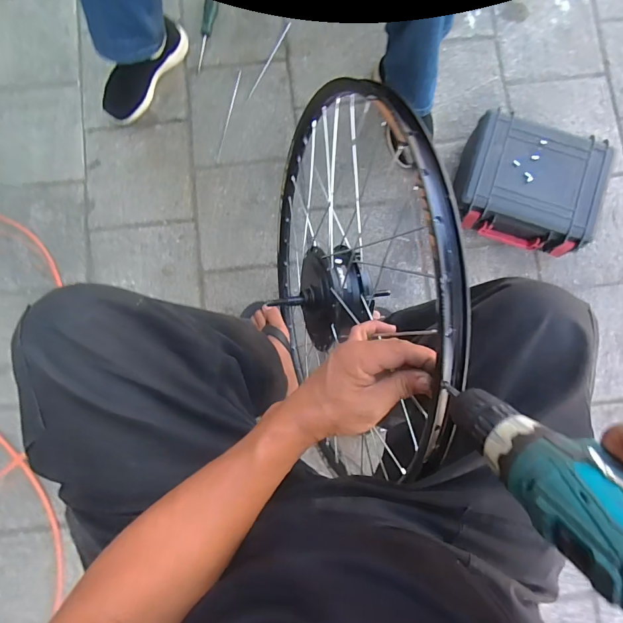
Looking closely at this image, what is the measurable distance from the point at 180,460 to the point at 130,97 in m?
0.88

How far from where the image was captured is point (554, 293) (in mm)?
387

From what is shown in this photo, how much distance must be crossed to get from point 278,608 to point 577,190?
0.85 meters

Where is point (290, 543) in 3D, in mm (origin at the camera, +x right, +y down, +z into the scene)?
(-17, 186, 313)

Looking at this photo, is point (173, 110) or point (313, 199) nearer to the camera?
point (313, 199)

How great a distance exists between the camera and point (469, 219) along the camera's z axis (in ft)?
2.52

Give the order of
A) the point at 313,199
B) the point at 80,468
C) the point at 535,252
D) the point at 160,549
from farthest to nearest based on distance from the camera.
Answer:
the point at 535,252, the point at 313,199, the point at 80,468, the point at 160,549

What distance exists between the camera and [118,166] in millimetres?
908

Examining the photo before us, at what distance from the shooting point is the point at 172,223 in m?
0.87

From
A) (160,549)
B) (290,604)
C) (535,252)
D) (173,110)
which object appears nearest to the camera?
(290,604)

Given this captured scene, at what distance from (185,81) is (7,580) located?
1130 millimetres

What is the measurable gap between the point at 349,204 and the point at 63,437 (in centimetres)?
69.8

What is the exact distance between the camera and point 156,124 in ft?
3.02

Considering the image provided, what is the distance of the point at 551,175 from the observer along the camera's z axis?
754 mm

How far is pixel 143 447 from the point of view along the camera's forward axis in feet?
1.22

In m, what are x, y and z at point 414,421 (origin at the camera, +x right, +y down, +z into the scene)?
(0.106, 0.113, 0.400)

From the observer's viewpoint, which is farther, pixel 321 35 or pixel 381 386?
pixel 321 35

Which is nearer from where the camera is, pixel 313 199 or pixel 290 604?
pixel 290 604

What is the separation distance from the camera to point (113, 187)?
893 millimetres

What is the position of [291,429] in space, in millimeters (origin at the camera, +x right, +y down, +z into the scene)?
(-18, 105, 346)

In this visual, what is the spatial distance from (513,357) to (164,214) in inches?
30.39

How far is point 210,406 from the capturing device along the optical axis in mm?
425

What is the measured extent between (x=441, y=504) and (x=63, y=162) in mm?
1041
